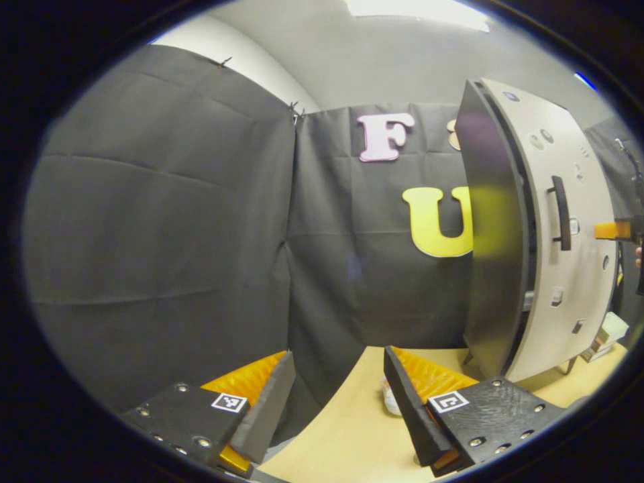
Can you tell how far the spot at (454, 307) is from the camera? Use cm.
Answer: Approx. 78.5 cm.
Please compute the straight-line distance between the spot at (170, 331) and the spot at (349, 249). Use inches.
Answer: Approx. 32.9 in.
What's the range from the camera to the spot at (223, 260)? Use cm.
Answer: Approx. 76.3 cm.
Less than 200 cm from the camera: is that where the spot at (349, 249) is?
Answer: Yes.
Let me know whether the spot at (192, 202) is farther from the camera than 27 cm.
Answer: Yes.
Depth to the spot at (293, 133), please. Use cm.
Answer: Approx. 123.2 cm.
